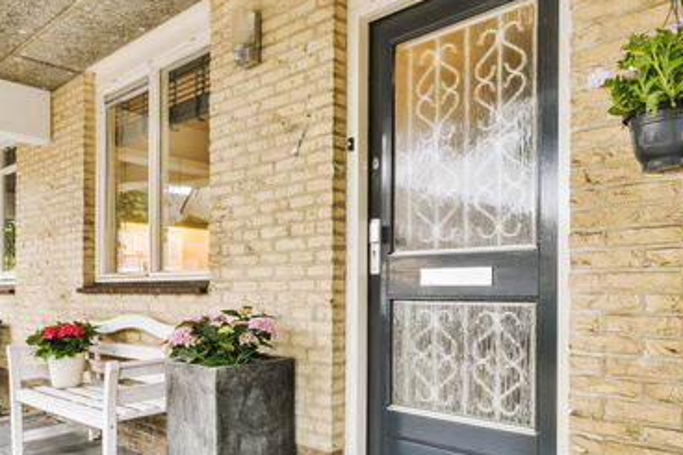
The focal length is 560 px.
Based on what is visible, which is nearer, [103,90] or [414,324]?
[414,324]

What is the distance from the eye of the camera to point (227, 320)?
303 cm

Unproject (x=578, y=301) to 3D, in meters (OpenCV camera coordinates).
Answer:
(0.86, 0.27, 1.98)

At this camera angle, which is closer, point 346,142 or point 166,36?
point 346,142

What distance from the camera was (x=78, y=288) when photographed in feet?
16.0

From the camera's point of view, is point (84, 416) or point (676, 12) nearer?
point (676, 12)

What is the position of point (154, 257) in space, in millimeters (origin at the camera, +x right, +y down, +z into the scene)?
(-1418, 254, 4420)

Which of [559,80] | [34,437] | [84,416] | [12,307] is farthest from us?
[12,307]

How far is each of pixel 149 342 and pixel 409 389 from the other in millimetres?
2214

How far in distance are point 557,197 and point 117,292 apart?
3.44 m

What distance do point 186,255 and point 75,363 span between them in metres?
1.11

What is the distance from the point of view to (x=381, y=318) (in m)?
2.91

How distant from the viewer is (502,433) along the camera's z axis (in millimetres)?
2366

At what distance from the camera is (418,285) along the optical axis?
2.75 m

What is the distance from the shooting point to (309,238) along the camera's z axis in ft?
9.85

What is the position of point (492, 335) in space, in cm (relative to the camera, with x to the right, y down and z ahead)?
(69, 49, 248)

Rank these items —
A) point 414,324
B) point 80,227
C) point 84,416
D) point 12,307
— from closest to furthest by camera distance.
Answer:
point 414,324, point 84,416, point 80,227, point 12,307

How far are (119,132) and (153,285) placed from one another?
158 centimetres

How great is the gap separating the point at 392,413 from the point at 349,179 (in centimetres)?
123

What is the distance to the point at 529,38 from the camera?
2.51 meters

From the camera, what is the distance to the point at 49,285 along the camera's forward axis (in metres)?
5.37

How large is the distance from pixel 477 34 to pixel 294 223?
1302 millimetres

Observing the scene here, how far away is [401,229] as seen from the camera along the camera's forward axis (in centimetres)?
289
